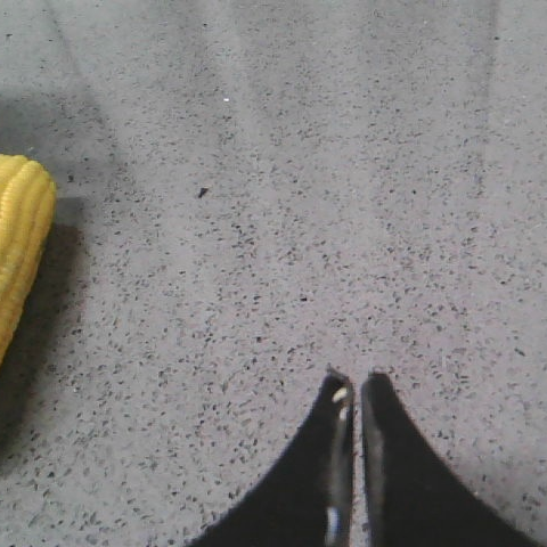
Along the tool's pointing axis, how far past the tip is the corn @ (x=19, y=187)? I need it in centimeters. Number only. 15.1
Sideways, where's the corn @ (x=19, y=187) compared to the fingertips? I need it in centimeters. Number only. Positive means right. -14.8
